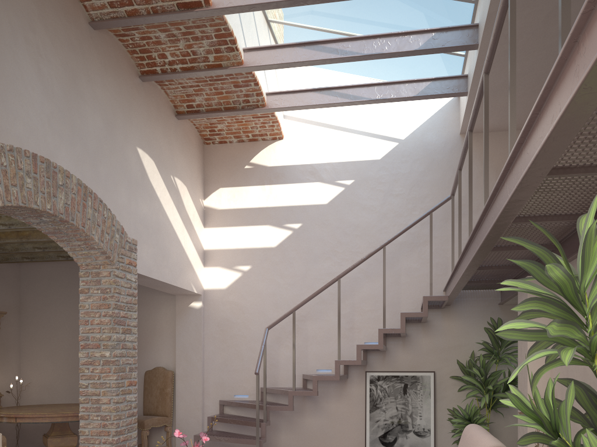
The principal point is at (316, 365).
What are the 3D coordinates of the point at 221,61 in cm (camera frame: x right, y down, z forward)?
(-98, -313, 545)

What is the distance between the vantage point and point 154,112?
600 centimetres

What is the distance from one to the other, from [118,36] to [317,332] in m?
3.95

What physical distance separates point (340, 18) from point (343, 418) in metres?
4.77

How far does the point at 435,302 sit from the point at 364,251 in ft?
3.96

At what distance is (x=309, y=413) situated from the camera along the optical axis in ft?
23.6

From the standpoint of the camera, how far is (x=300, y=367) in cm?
723

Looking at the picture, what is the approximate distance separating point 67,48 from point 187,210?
2.56 meters

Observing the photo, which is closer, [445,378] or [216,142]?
[445,378]

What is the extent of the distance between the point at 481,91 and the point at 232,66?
117 inches

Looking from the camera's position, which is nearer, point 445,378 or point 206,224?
point 445,378

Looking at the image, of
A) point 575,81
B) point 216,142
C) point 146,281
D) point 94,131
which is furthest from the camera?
point 216,142

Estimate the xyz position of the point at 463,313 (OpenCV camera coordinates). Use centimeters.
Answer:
(191, -66, 686)

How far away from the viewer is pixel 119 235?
524 centimetres

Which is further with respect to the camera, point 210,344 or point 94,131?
point 210,344

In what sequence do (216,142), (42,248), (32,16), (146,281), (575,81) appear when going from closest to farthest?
(575,81) → (32,16) → (146,281) → (42,248) → (216,142)

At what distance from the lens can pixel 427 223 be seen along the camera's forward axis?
273 inches

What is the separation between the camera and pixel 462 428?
6146 millimetres

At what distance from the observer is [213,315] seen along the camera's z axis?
7434 millimetres

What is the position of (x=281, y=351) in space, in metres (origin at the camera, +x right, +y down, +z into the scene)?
(-0.48, -0.17, 7.27)

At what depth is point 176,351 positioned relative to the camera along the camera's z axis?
24.4ft

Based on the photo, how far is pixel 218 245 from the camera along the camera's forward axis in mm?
7421

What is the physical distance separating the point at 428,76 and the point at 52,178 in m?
4.75
